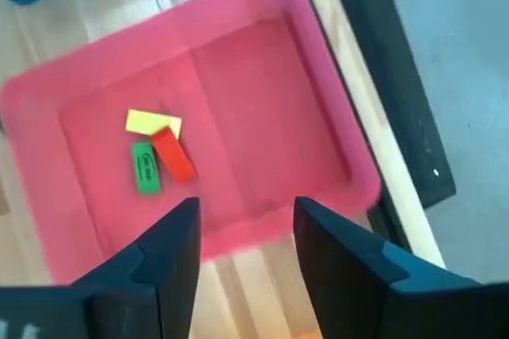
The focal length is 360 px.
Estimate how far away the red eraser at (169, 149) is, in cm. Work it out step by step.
True span ≈ 5.0 cm
Endpoints: (159, 132), (187, 180)
Span in pixels = √((187 - 159)² + (180 - 132)²) = 56 px
Distance from the camera = focal length × true span / span in pixels = 360 × 5.0 / 56 = 32.1 cm
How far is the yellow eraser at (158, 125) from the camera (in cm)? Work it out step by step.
True span ≈ 5.0 cm
Endpoints: (127, 120), (180, 129)
Span in pixels = √((180 - 127)² + (129 - 120)²) = 54 px
Distance from the camera = focal length × true span / span in pixels = 360 × 5.0 / 54 = 33.3 cm
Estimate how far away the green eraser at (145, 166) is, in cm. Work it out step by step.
True span ≈ 4.8 cm
Endpoints: (142, 142), (150, 194)
Span in pixels = √((150 - 142)² + (194 - 142)²) = 53 px
Distance from the camera = focal length × true span / span in pixels = 360 × 4.8 / 53 = 32.6 cm
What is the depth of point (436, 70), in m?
1.029
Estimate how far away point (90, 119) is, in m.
0.342
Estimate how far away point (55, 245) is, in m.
0.286
